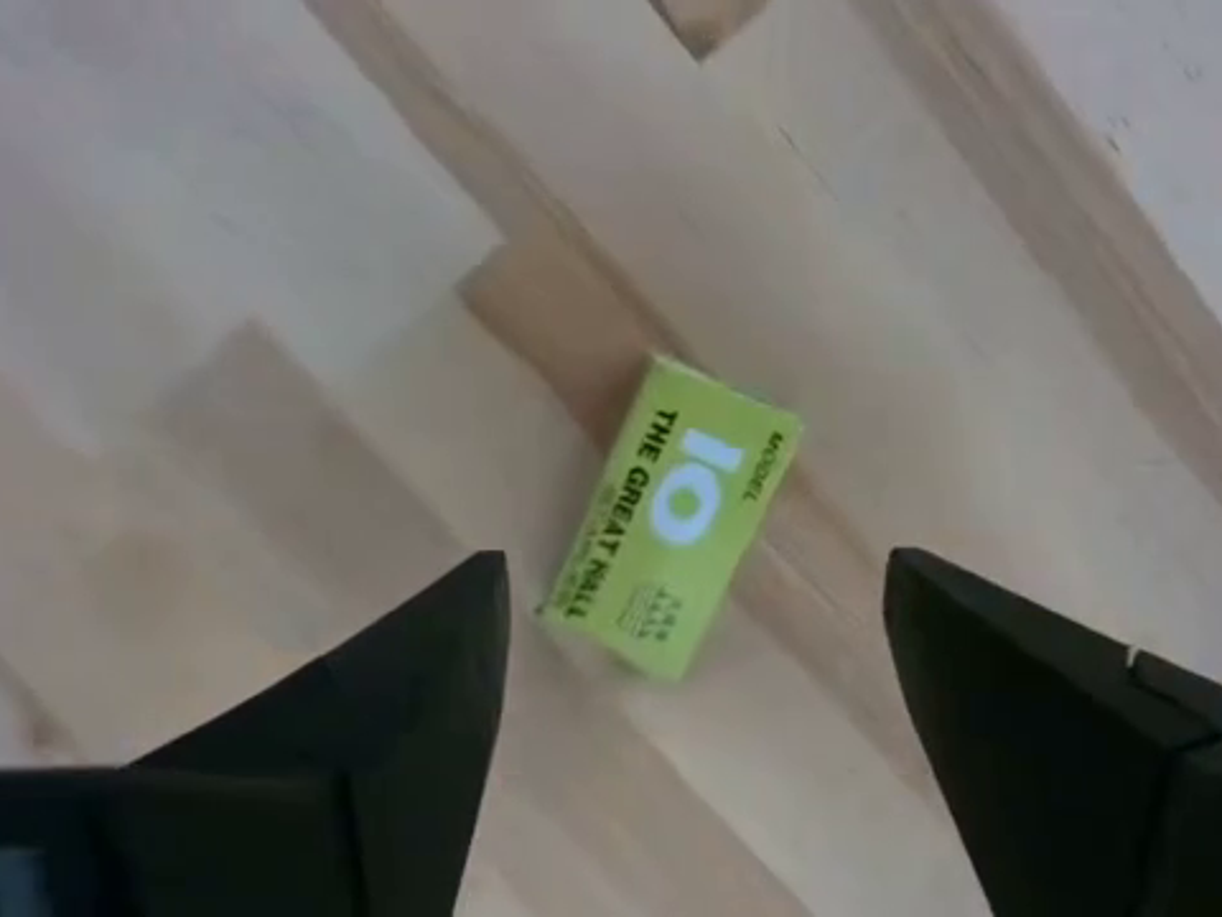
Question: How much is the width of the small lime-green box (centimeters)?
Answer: 2.8 cm.

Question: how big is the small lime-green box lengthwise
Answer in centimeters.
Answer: 5.0 cm.

